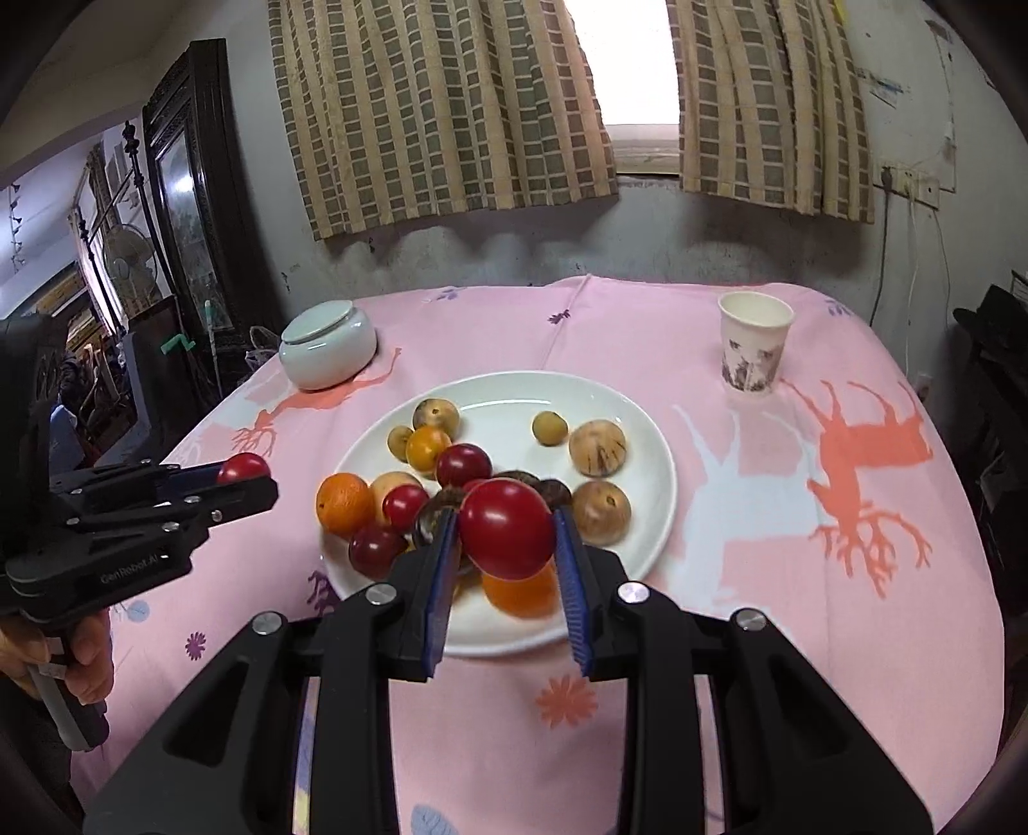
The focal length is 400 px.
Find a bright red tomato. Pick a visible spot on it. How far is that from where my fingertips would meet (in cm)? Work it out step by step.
Where the fingertips would meet: at (512, 528), depth ≈ 12.9 cm
Bright red tomato: at (505, 520), depth ≈ 11.0 cm
Ahead = object depth - fingertip depth = 11.0 - 12.9 = -1.9 cm
Right of the fingertips ≈ -0.2 cm
Down from the fingertips ≈ -0.8 cm
Distance = √(ahead² + right² + down²) = √((-1.9)² + (-0.2)² + (-0.8)²) = 2.1 cm
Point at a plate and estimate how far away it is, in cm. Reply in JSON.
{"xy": [498, 407], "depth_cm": 35.9}
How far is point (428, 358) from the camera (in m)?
0.47
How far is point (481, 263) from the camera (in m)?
1.06
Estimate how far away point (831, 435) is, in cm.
25.3
